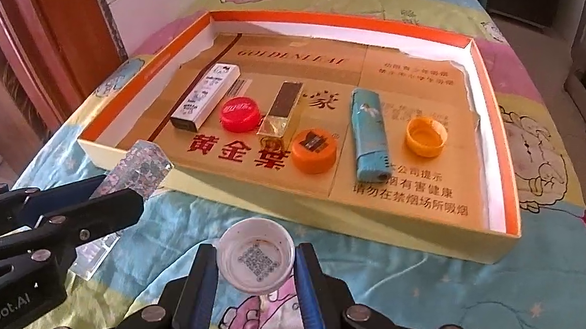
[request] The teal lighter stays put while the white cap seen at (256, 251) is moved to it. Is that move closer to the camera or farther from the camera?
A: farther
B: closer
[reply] A: farther
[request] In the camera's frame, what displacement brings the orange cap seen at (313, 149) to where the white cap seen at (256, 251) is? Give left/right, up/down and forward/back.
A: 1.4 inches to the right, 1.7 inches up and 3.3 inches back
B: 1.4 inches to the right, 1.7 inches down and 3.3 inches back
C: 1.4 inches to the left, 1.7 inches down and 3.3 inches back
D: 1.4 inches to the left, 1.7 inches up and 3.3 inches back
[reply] C: 1.4 inches to the left, 1.7 inches down and 3.3 inches back
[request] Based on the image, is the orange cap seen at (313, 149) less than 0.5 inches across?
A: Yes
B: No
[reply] B: No
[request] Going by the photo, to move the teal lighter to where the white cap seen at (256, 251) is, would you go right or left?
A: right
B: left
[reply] B: left
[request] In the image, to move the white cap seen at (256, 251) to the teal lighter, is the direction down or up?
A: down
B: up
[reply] B: up
